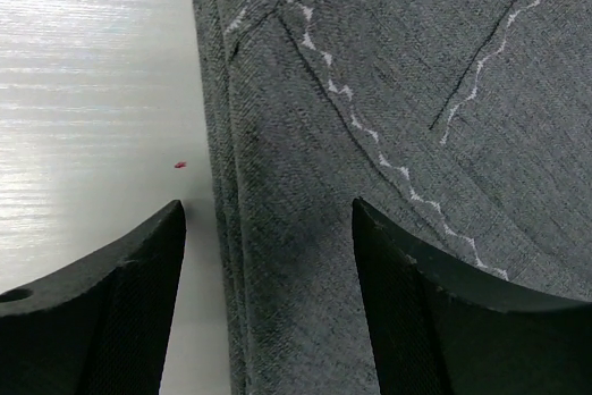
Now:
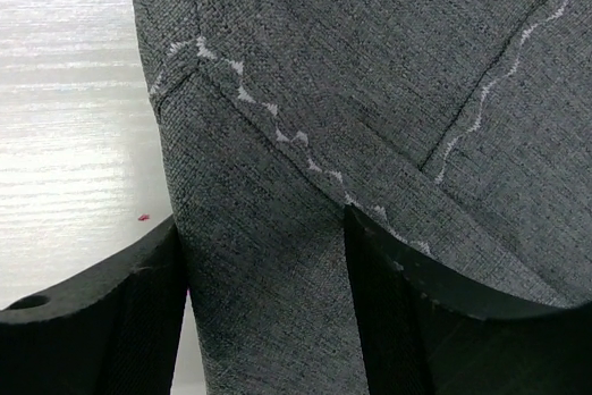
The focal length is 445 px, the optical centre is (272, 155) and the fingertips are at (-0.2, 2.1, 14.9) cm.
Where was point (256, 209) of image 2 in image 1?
[307, 156]
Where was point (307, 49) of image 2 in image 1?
[360, 8]
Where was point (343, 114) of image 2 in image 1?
[376, 79]
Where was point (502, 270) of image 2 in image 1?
[498, 227]
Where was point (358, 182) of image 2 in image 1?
[391, 142]
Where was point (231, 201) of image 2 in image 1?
[290, 143]
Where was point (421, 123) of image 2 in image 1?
[428, 90]
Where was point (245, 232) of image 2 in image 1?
[299, 175]
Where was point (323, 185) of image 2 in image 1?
[363, 142]
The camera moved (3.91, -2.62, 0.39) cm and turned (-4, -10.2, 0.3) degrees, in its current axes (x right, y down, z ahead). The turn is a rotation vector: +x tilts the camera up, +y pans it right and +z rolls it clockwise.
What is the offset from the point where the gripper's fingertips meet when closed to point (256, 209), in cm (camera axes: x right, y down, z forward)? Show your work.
Same point in image 1: (307, 156)
Lens distortion: small
With the camera's turn undone = (307, 156) rotated by (4, 10.2, -0.3) degrees = (389, 124)
Parallax in x = 389 − 256 = 133 px
Pixels from centre = 389 − 272 = 117 px
Depth = (focal length × move right − pixels from centre × move ahead) ÷ parallax = (445 × 3.91 − 117 × 0.39) ÷ 133 = (1739.95 − 45.63) ÷ 133 = 1694.32 ÷ 133 = 12.7 cm
Right of the camera = (x − centre x) × depth ÷ focal length = (256 − 272) × 12.7 ÷ 445 = -0.5 cm
Down from the camera = (y − centre y) × depth ÷ focal length = (209 − 155) × 12.7 ÷ 445 = 1.5 cm
Offset = (right, down, depth) − fingertips = (-0.5, 1.5, 12.7) − (-0.2, 2.1, 14.9) = (-0.3, -0.6, -2.2) cm
Between the fingers? no
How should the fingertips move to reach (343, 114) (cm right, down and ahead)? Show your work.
Same point in image 1: (376, 79)
Lens distortion: small
With the camera's turn undone = (376, 79) rotated by (4, 10.2, -0.3) degrees = (466, 40)
Parallax in x = 466 − 343 = 123 px
Pixels from centre = 466 − 272 = 194 px
Depth = (focal length × move right − pixels from centre × move ahead) ÷ parallax = (445 × 3.91 − 194 × 0.39) ÷ 123 = (1739.95 − 75.66) ÷ 123 = 1664.29 ÷ 123 = 13.5 cm
Right of the camera = (x − centre x) × depth ÷ focal length = (343 − 272) × 13.5 ÷ 445 = 2.2 cm
Down from the camera = (y − centre y) × depth ÷ focal length = (114 − 155) × 13.5 ÷ 445 = -1.2 cm
Offset = (right, down, depth) − fingertips = (2.2, -1.2, 13.5) − (-0.2, 2.1, 14.9) = (2.4, -3.3, -1.4) cm
Between the fingers? no
